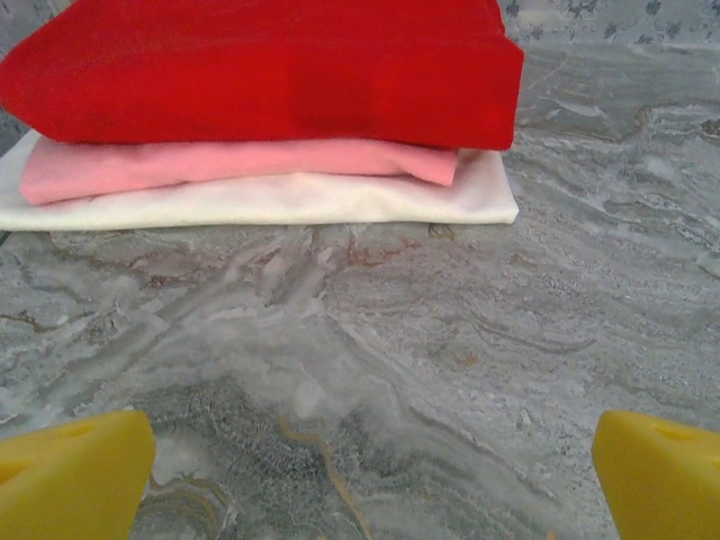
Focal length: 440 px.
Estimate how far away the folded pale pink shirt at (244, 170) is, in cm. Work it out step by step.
Physical size ≈ 22.4 cm
Endpoints: (25, 170), (455, 170)
Size in the image = 455 - 25 = 430 px
Distance from the camera = focal length × physical size / size in the image = 440 × 22.4 / 430 = 22.9 cm
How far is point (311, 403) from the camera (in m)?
0.171
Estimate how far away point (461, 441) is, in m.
0.160
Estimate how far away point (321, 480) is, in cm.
15.3
